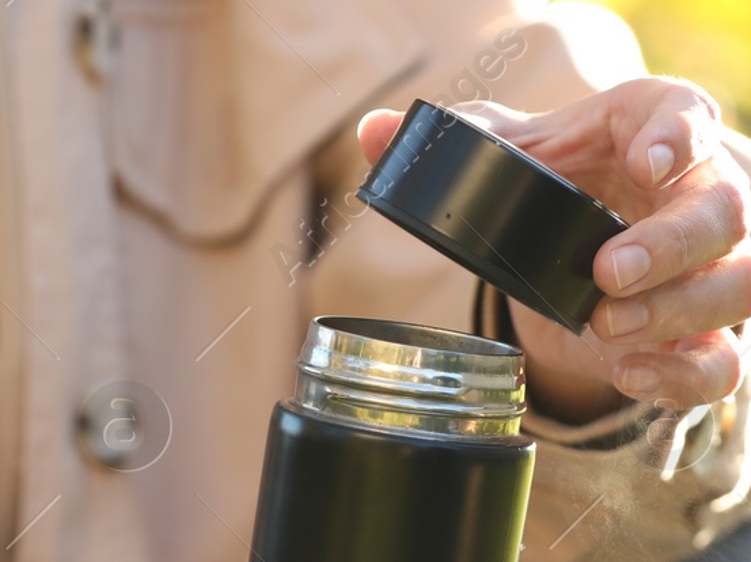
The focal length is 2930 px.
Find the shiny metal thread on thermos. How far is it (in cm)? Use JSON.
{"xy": [412, 379], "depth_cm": 69.7}
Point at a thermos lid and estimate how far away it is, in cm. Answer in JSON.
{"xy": [495, 212], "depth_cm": 72.4}
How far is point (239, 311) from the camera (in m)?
1.047
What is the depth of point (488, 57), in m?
1.012
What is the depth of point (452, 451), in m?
0.695
